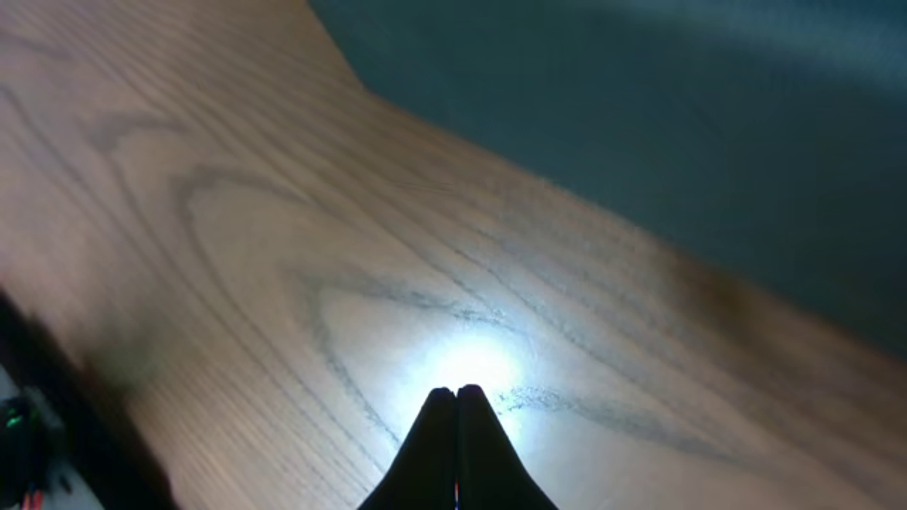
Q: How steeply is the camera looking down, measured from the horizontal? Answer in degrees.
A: 63
